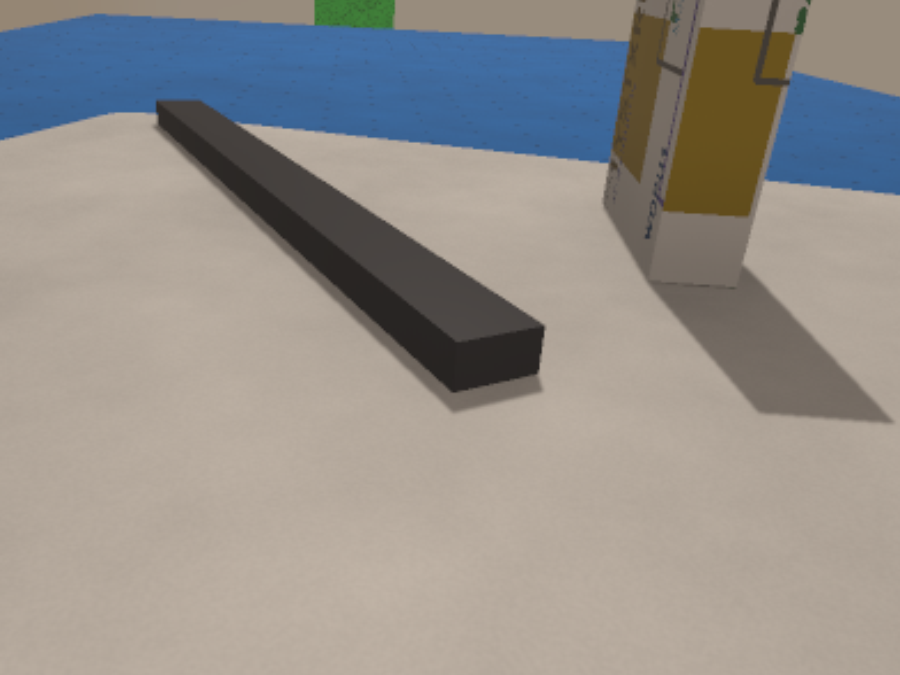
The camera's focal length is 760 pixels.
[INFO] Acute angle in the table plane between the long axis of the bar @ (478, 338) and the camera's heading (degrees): 32
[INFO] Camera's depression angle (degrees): 25
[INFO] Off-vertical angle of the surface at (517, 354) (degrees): 0
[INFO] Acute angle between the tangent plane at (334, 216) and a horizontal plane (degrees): 0
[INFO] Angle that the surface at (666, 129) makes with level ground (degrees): 89
